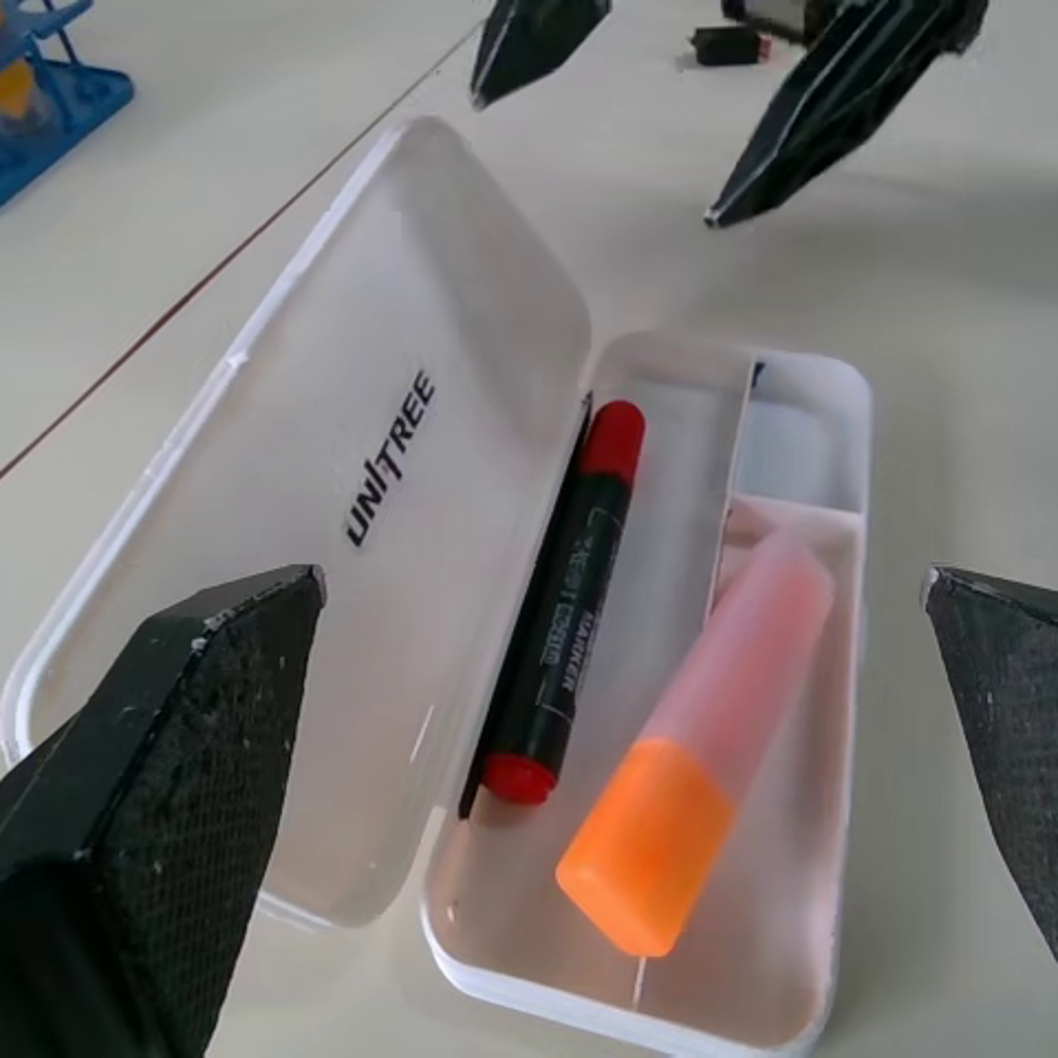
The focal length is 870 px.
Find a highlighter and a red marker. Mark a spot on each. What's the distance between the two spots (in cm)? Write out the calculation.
Highlighter: at (638, 865), depth: about 15.8 cm
Red marker: at (558, 638), depth: about 20.9 cm
Gap across the image: about 3.8 cm
Depth gap = 20.9 - 15.8 = 5.1 cm
Total distance = sqrt(gap across the image^2 + depth gap^2) = sqrt(3.8^2 + 5.1^2) = 6.4 cm
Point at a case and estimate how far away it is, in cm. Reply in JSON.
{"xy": [382, 428], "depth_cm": 20.5}
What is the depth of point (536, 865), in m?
0.194
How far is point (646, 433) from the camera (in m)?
0.273
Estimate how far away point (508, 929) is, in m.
0.186
